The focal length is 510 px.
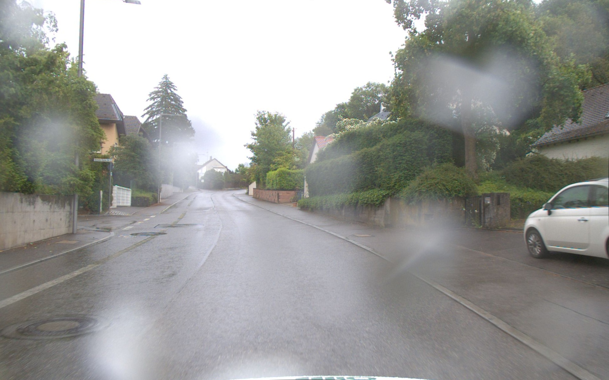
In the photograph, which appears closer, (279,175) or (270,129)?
(279,175)

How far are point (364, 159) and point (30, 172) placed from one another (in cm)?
1500

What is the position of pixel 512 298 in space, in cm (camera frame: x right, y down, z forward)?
(267, 139, 673)

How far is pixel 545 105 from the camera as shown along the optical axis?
22203 millimetres

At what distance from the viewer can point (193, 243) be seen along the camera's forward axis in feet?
50.4

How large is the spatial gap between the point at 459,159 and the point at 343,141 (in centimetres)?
1076

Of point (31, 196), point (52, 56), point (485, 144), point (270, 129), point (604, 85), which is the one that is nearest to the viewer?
point (52, 56)

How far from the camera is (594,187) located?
29.6 ft

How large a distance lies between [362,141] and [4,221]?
1935 cm

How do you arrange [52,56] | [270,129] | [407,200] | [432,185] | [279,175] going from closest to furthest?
[52,56] < [432,185] < [407,200] < [279,175] < [270,129]

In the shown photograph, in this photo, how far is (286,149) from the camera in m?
65.0

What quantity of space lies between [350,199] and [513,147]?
20.6 meters

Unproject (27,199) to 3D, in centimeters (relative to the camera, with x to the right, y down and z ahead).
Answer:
(-766, 31, 1389)

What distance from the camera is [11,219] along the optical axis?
42.5 feet

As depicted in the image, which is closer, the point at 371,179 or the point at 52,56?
the point at 52,56

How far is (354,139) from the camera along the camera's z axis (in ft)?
99.8

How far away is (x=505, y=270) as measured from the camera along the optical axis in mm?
8753

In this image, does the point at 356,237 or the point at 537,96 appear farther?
the point at 537,96

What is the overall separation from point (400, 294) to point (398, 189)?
44.4 feet

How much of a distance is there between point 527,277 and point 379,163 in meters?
14.4

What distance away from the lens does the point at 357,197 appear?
947 inches

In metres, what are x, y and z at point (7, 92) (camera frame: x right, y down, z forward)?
(-6.30, -1.88, 10.66)

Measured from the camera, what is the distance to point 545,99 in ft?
72.5
